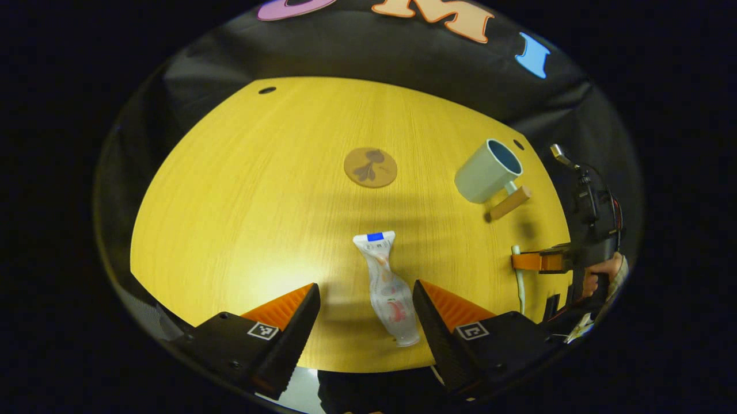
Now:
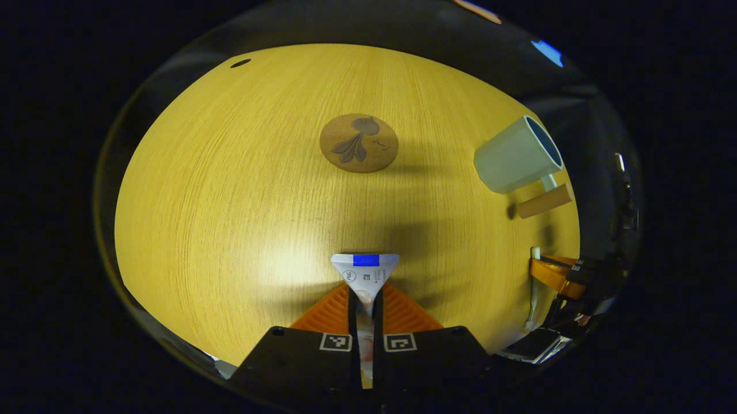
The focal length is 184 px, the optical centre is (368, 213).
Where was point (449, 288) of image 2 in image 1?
[437, 269]
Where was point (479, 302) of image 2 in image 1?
[465, 284]
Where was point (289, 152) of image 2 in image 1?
[323, 172]
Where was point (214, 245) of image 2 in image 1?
[262, 231]
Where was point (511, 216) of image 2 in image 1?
[488, 220]
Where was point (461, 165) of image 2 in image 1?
[444, 183]
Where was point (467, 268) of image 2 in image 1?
[450, 255]
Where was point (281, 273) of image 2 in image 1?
[316, 251]
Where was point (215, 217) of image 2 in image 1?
[264, 212]
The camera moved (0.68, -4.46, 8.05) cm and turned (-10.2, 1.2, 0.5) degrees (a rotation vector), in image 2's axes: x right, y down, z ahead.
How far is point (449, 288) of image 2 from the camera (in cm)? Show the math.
Same point in image 1: (437, 269)
Lens distortion: too large to triangulate
Estimated depth: about 16.3 cm
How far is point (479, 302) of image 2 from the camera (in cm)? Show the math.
Same point in image 1: (465, 284)
Lens distortion: too large to triangulate
Estimated depth: about 16.5 cm
